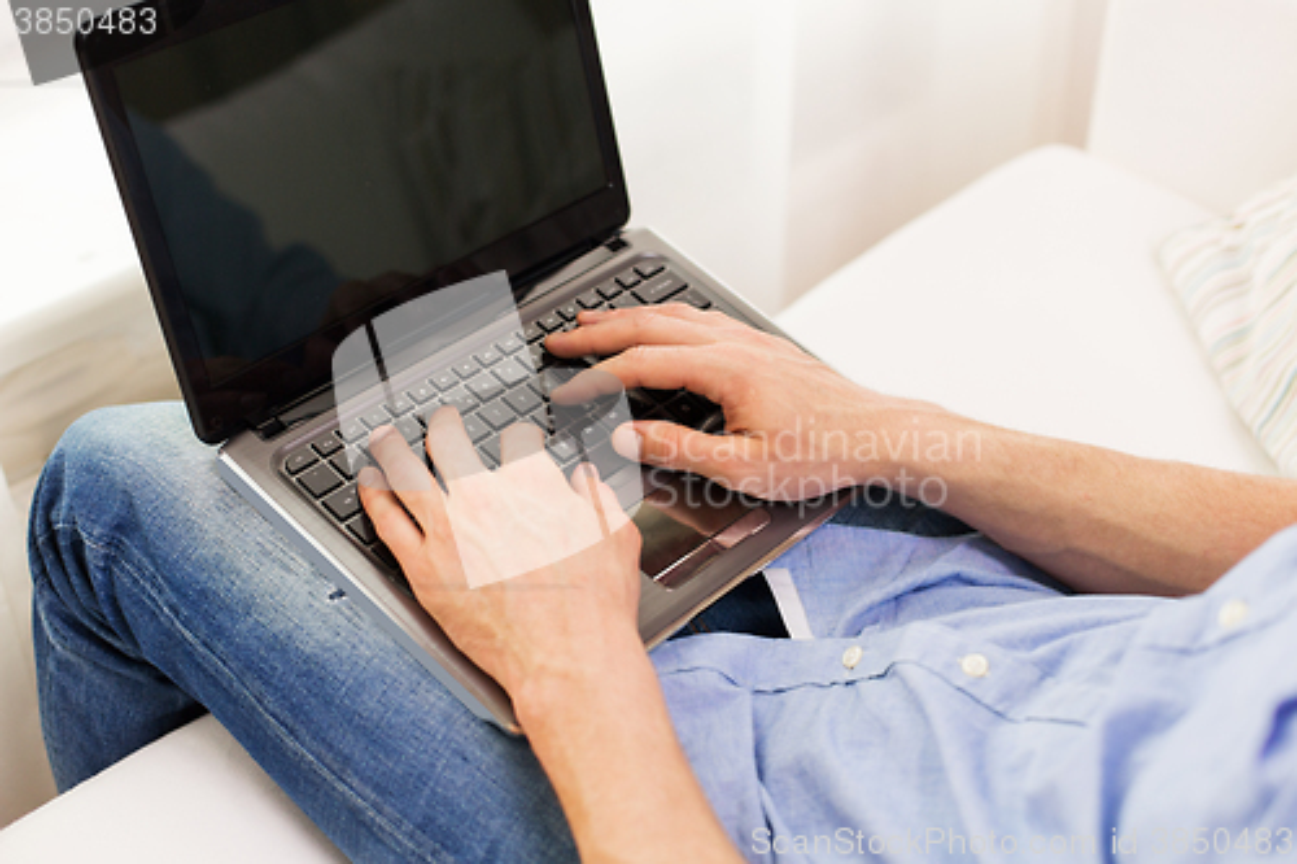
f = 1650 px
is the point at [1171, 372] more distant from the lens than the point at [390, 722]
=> Yes.
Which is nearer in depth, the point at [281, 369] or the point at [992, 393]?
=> point at [281, 369]
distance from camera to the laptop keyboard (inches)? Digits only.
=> 36.5
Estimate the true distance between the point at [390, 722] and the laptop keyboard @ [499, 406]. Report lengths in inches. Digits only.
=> 7.5
